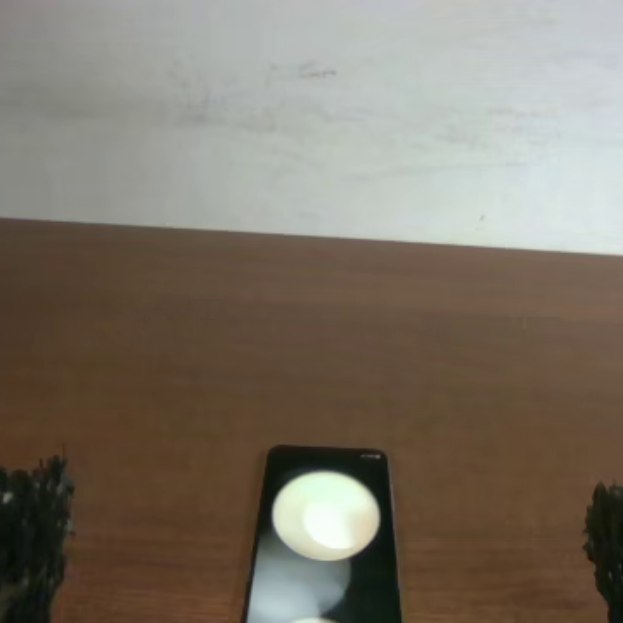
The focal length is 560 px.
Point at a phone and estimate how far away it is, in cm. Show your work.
Position in the image: (326, 580)
Edges: (255, 534), (393, 534)
Size in the image = 393 − 255 = 138 px
Actual size ≈ 7.2 cm
Distance = focal length × actual size ÷ size in the image = 560 × 7.2 ÷ 138 = 29.2 cm
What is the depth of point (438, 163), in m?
0.59
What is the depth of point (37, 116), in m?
0.58
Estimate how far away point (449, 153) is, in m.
0.58
